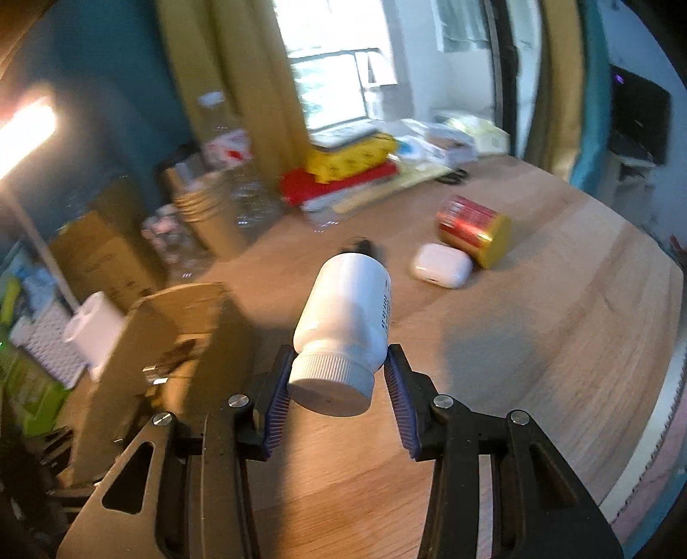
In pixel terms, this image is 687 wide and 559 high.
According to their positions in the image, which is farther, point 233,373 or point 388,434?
point 233,373

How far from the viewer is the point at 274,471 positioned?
0.502 ft

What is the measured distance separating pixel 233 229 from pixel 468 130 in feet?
1.488

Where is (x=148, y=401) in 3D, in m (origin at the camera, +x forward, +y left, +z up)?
(0.183, 0.180, -0.113)

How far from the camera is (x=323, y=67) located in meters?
1.593

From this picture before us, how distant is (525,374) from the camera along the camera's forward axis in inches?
6.28

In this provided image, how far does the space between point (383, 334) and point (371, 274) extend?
1.35 inches

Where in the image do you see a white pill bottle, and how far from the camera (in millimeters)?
[348, 318], 105 millimeters

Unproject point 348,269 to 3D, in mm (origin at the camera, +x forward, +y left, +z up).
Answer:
(133, -5, 6)

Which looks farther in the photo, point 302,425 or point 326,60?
point 326,60

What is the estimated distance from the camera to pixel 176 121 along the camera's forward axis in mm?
297

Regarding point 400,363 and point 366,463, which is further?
point 366,463

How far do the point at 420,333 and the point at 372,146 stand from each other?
0.285 meters

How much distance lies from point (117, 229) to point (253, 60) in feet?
1.021

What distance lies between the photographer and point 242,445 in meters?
0.063

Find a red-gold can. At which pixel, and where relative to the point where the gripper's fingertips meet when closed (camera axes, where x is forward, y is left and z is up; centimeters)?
(472, 230), offset (9.1, -12.2, 8.3)

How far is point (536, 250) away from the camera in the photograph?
239 mm

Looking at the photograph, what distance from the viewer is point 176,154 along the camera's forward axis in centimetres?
30.4

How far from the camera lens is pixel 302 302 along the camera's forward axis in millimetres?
269

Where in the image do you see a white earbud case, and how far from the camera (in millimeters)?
(442, 265), 235 millimeters
